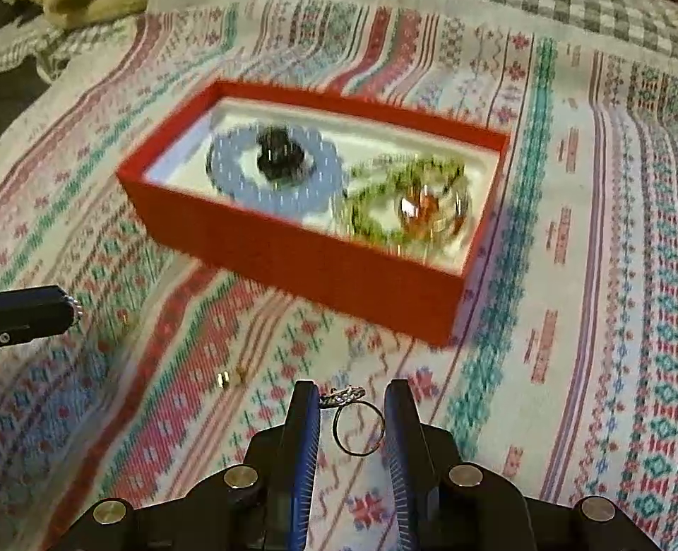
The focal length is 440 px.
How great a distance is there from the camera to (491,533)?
5.6 centimetres

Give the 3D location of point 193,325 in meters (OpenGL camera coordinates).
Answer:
(-0.073, -0.025, -0.209)

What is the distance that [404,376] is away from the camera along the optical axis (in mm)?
182

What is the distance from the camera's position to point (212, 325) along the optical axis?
0.208 m

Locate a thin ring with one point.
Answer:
(357, 426)

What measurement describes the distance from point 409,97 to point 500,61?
0.330 ft

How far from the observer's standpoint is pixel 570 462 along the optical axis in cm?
14.9

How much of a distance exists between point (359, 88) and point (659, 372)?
267mm

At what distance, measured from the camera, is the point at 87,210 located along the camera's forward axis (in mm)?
266

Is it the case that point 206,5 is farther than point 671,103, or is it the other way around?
point 206,5

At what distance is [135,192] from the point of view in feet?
0.670

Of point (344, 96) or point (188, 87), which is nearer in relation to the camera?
point (344, 96)

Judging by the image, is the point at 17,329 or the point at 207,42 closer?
the point at 17,329

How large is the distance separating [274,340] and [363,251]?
0.228 feet

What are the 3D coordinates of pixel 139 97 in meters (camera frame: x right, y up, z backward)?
(-0.184, 0.164, -0.347)

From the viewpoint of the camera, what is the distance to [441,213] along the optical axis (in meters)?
0.183

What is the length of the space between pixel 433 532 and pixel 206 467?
137 mm

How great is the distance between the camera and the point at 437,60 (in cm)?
33.3
